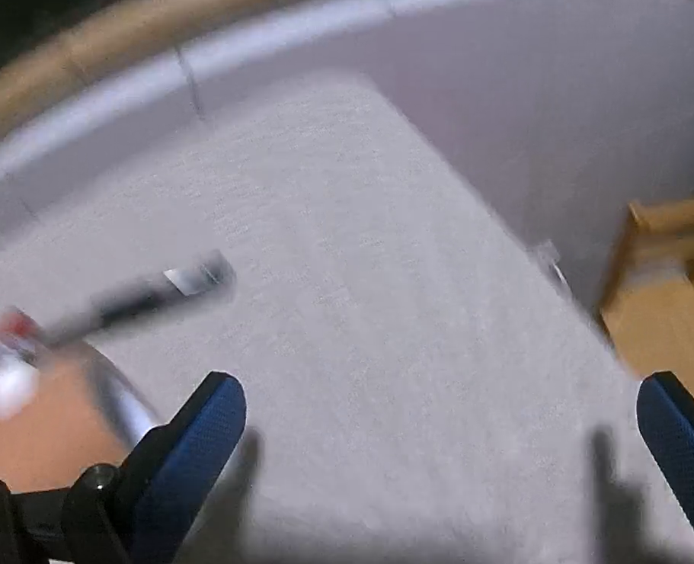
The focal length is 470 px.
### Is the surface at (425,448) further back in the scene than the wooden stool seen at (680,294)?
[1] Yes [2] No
2

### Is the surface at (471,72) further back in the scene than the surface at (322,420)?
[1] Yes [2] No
1

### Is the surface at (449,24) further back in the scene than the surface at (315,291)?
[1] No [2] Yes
2

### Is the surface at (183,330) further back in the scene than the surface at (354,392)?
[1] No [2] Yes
2

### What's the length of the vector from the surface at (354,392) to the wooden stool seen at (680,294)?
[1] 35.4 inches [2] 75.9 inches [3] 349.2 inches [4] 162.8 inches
1

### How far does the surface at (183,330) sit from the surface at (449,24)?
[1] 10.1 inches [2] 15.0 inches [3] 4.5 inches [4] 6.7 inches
2

